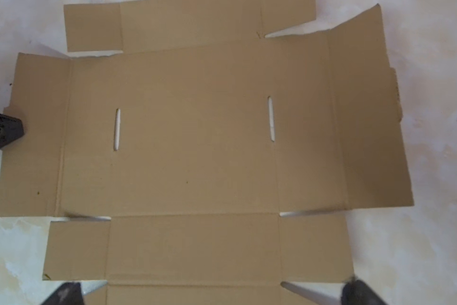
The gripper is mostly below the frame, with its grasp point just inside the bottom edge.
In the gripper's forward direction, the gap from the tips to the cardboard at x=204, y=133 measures 0.195 meters.
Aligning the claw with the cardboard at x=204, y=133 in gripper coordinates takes 0.006 meters to the left and 0.056 meters down.
